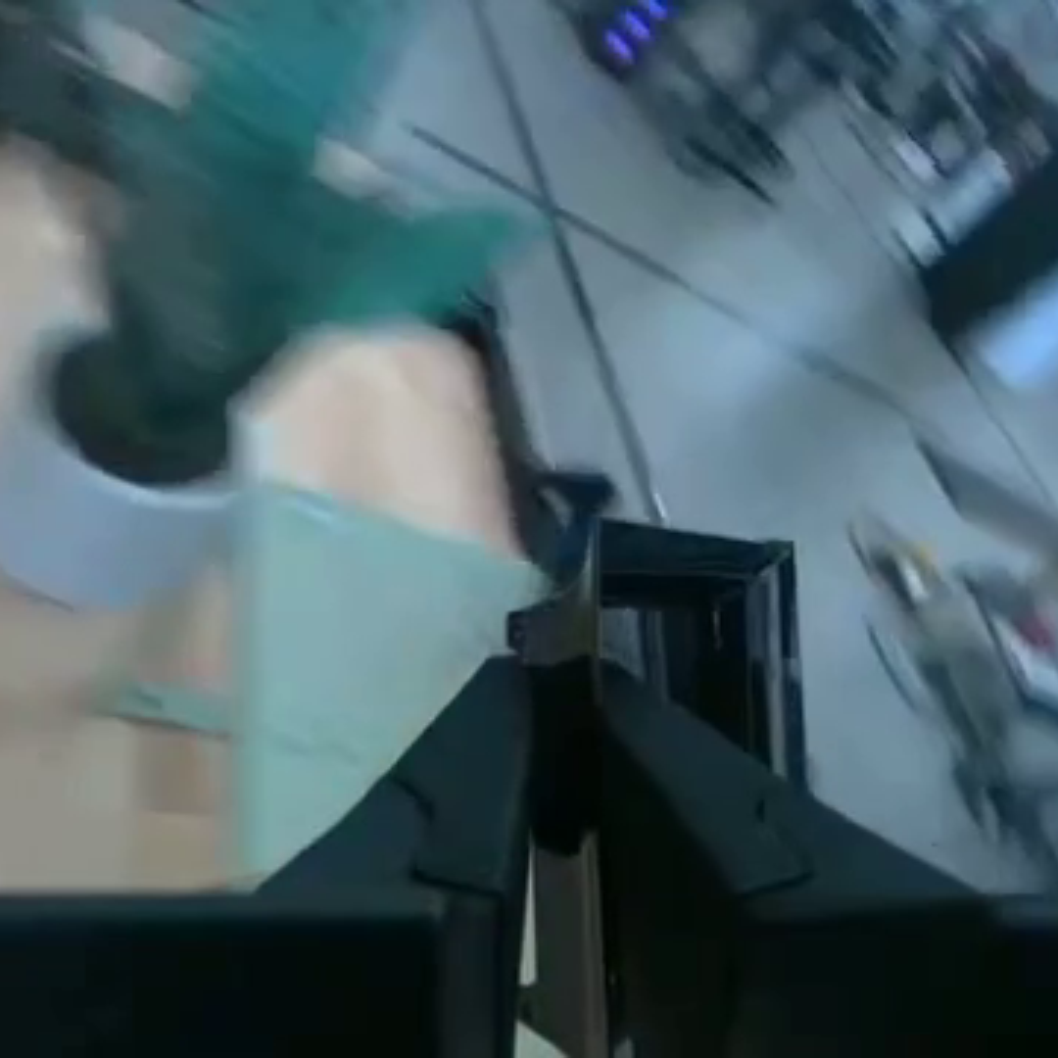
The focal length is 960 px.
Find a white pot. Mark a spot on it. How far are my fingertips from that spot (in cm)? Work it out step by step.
Where the fingertips would meet: at (557, 703), depth ≈ 10.9 cm
White pot: at (98, 542), depth ≈ 34.9 cm
Forward = object depth - fingertip depth = 34.9 - 10.9 = 24.0 cm
Right of the fingertips ≈ -14.5 cm
Down from the fingertips ≈ -1.8 cm
Total distance = √(forward² + right² + down²) = √(24.0² + (-14.5)² + (-1.8)²) = 28.1 cm
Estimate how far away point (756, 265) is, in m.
4.053
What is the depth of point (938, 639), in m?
2.885
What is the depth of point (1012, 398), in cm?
420.5
